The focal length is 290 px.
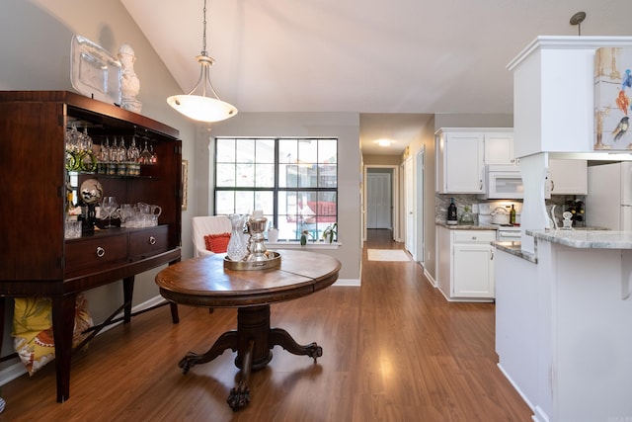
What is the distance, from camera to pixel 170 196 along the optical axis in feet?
8.95

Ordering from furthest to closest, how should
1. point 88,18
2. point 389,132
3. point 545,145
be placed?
point 389,132 > point 88,18 > point 545,145

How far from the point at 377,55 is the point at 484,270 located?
8.79 feet

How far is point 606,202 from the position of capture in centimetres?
326

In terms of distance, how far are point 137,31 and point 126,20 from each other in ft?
0.48

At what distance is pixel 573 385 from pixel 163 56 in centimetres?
431

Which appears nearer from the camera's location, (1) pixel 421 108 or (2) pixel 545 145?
(2) pixel 545 145

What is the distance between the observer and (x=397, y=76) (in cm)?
338

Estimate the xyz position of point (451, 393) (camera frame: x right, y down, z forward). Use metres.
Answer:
(0.81, 1.09, 1.75)

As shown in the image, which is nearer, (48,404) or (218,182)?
(48,404)

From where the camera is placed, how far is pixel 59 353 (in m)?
1.64

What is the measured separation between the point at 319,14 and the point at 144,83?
1880 millimetres

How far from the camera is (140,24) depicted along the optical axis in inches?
115

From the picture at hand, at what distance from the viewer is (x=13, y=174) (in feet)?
5.25

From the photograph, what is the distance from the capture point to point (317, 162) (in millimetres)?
4242

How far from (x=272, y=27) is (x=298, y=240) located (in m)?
2.61

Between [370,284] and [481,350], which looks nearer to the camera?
[481,350]

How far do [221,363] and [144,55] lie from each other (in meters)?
3.04

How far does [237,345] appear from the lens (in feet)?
6.35

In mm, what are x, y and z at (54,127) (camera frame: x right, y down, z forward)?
(-1426, -453, 1604)

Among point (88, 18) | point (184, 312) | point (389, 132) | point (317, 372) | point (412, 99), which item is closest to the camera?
point (317, 372)

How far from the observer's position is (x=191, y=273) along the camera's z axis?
67.2 inches

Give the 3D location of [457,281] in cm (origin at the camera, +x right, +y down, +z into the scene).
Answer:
(165, 82, 342)
